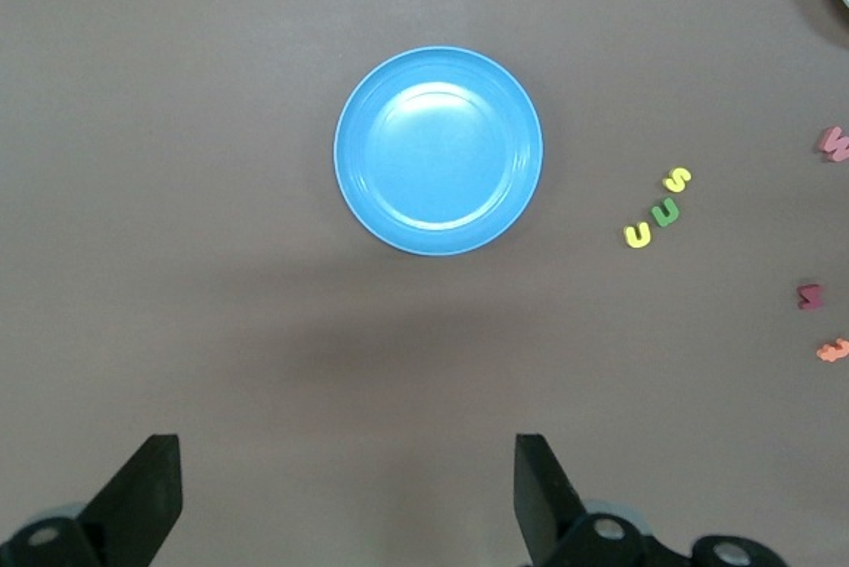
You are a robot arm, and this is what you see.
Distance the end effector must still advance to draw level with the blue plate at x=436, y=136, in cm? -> 40.2 cm ahead.
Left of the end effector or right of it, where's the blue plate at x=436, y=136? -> Right, that's it.
